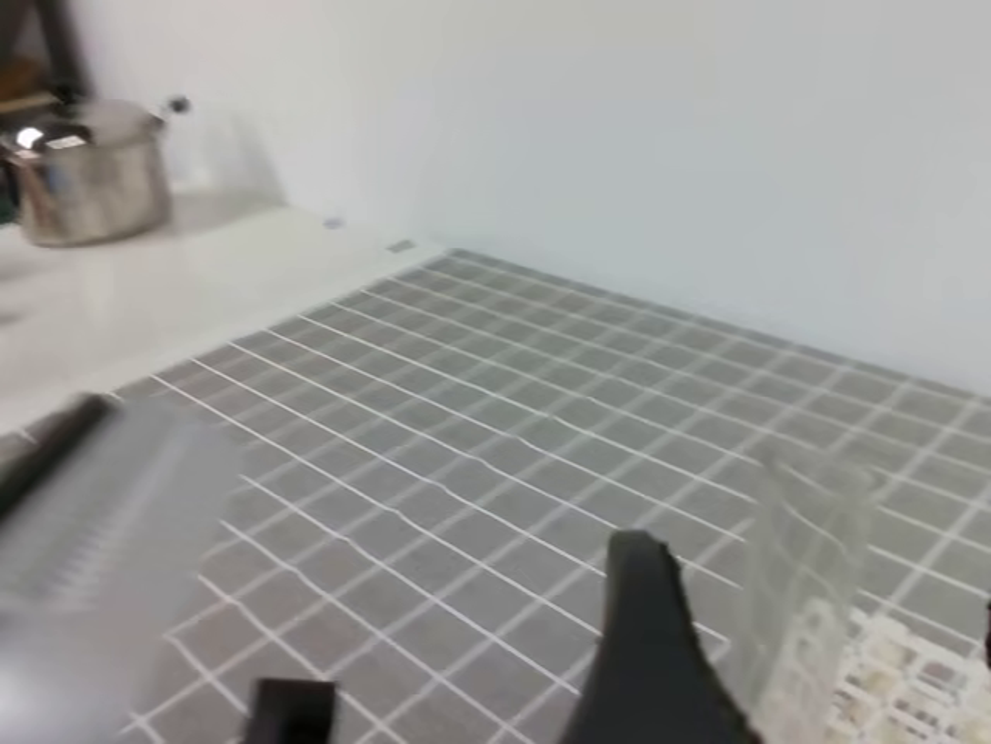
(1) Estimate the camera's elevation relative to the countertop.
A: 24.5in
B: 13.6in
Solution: B
